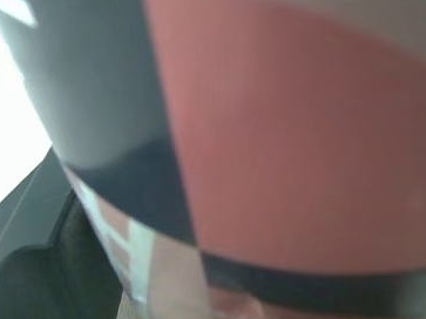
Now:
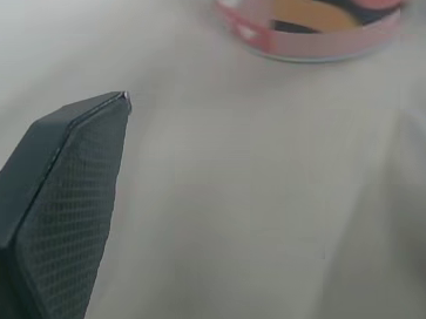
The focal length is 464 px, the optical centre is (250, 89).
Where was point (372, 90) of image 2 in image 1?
out of view
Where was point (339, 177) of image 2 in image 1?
out of view
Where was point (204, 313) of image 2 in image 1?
out of view
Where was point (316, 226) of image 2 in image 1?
out of view
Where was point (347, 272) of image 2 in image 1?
out of view
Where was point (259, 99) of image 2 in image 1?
out of view
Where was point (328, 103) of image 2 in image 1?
out of view
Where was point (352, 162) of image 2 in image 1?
out of view
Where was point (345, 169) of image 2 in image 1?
out of view
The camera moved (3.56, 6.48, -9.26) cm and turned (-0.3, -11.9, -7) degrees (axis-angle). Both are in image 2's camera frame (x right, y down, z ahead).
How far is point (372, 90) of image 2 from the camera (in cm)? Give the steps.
Same point in image 1: out of view, so can't triangulate
Estimated depth ≈ 12.7 cm
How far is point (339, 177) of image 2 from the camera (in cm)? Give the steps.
Same point in image 1: out of view, so can't triangulate
Estimated depth ≈ 11.0 cm
